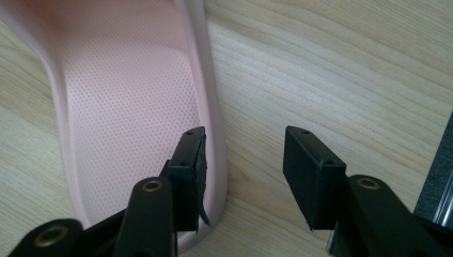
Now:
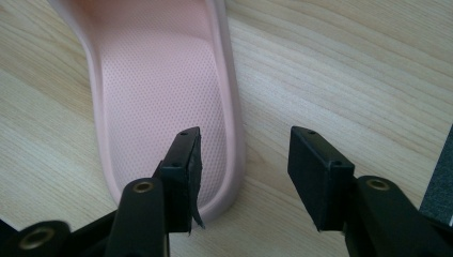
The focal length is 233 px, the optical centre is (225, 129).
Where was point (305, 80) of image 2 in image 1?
[290, 91]
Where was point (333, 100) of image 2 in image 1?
[321, 111]
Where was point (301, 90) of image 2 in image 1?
[287, 101]
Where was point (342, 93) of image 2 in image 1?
[330, 104]
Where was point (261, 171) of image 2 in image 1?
[244, 190]
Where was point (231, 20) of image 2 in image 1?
[211, 25]
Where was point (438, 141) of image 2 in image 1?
[428, 155]
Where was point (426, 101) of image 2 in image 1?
[417, 111]
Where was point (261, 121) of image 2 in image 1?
[244, 136]
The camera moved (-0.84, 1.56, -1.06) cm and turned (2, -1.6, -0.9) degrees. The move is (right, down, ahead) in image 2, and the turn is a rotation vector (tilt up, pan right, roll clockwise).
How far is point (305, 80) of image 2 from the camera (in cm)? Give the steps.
Same point in image 1: (290, 91)
Lens distortion: small
Corrected for the turn = (290, 91) rotated by (-2, 1.6, 0.9) degrees = (297, 100)
Shift in y = 100 − 80 = 20 px
Pixels from centre = 100 − 129 = -29 px
Depth = (focal length × move down − pixels from centre × move ahead) / shift = (233 × 1.56 − (-29) × (-1.06)) / 20 = (363.48 − 30.74) / 20 = 332.74 / 20 = 16.6 cm
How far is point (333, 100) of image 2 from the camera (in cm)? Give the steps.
Same point in image 1: (321, 111)
Lens distortion: small
Corrected for the turn = (321, 111) rotated by (-2, 1.6, 0.9) degrees = (329, 121)
Shift in y = 121 − 100 = 21 px
Pixels from centre = 121 − 129 = -8 px
Depth = (focal length × move down − pixels from centre × move ahead) / shift = (233 × 1.56 − (-8) × (-1.06)) / 21 = (363.48 − 8.48) / 21 = 355 / 21 = 16.9 cm
